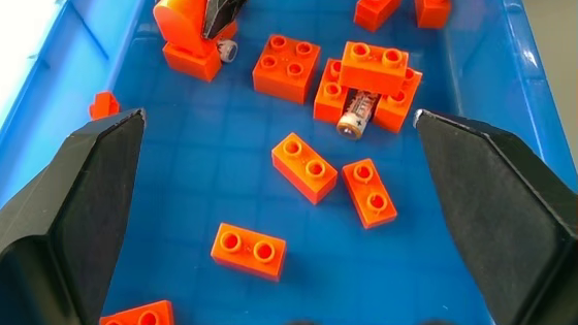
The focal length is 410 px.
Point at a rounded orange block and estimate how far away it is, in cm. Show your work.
Position in the image: (180, 11)
Edges: (154, 15), (204, 13)
Size in pixels = √((204 - 154)² + (15 - 13)²) = 50 px
Actual size ≈ 2.7 cm
Depth = focal length × actual size / size in pixels = 410 × 2.7 / 50 = 22.1 cm
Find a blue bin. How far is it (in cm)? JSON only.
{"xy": [395, 277], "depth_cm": 17.9}
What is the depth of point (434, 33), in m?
0.243
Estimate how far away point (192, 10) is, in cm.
20.8
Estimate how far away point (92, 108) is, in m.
0.221
